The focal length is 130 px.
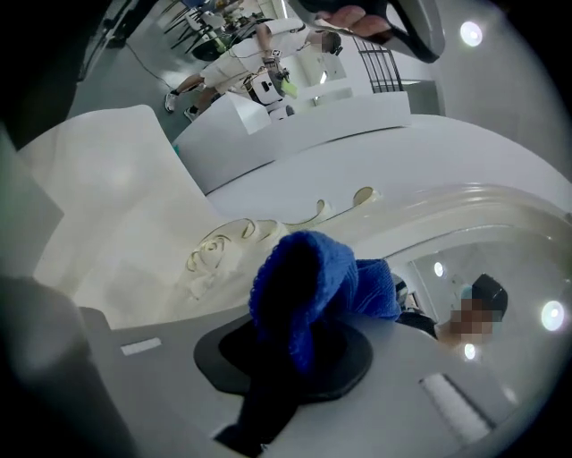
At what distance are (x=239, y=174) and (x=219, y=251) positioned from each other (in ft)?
3.385

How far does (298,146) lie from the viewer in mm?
870

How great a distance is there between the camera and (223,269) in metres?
0.157

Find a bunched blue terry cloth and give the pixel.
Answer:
[315, 284]

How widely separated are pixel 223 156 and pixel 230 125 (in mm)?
242

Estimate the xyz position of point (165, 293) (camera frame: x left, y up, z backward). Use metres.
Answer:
(0.201, -0.105, -0.171)

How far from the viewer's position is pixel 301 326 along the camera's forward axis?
2.60 inches

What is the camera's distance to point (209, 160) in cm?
97.5

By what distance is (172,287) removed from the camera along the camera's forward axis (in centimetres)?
18.4

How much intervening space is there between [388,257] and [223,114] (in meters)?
1.232

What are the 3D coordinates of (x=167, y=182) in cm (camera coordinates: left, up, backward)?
(28.0, 11.6, -25.0)

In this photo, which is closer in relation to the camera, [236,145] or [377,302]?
[377,302]

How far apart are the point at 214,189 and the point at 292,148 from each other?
776 millimetres

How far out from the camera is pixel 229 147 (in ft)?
2.977

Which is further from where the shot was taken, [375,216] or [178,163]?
[178,163]

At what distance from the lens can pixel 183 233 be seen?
252 millimetres

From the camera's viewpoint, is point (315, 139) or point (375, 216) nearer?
point (375, 216)

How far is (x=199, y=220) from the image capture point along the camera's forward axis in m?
0.304
